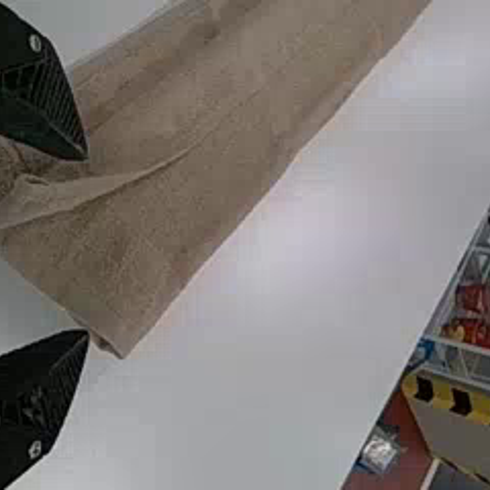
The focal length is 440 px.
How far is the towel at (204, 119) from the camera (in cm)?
32.4
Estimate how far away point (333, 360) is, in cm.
48.4
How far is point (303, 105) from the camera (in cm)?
38.5
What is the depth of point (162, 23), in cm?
29.7
